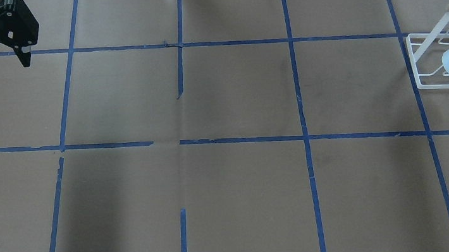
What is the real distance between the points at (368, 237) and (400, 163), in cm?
16.1
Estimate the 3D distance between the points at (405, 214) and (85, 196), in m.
0.59
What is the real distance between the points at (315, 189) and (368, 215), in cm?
10.2
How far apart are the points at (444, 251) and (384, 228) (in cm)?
10.4
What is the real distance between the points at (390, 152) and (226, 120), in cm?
31.9
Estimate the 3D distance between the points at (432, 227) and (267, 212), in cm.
29.2
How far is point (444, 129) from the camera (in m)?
0.86
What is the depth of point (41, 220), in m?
0.83
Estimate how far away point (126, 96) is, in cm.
94.0
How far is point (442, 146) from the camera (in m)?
0.85
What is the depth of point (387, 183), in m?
0.83
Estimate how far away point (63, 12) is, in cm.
104.0
